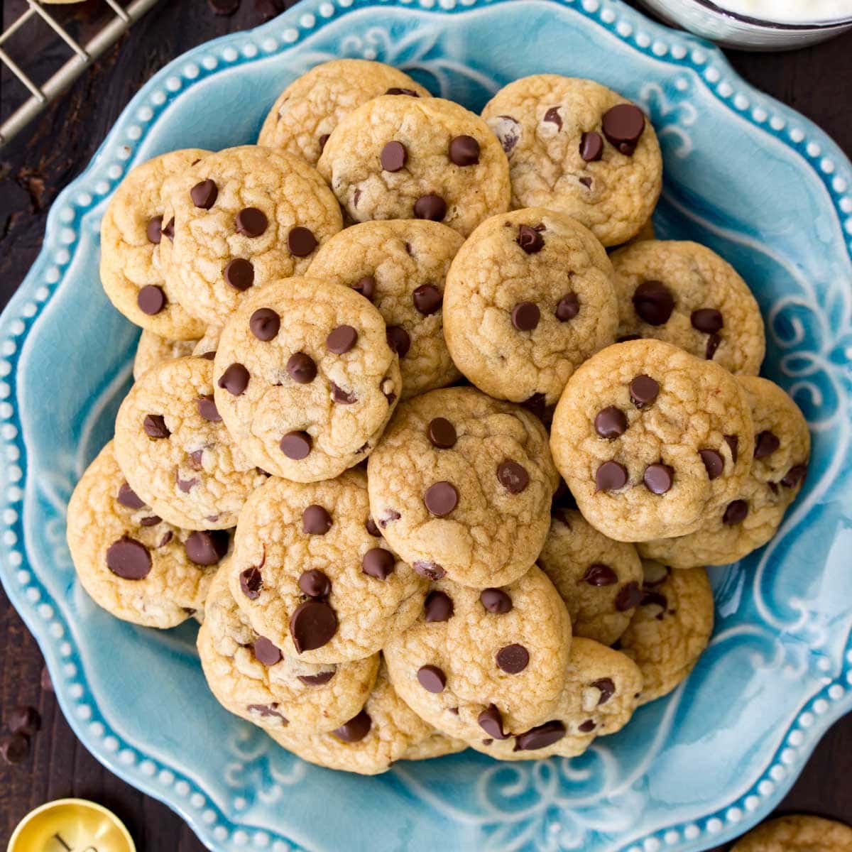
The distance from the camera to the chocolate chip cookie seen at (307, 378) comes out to 275 millimeters.
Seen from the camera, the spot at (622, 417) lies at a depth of 281 millimeters.
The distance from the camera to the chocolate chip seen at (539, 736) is 308 millimeters.
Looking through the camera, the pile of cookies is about 285 millimeters away.
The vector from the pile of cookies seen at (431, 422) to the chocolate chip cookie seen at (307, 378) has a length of 29 millimeters.
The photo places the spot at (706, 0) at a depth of 308 millimeters.
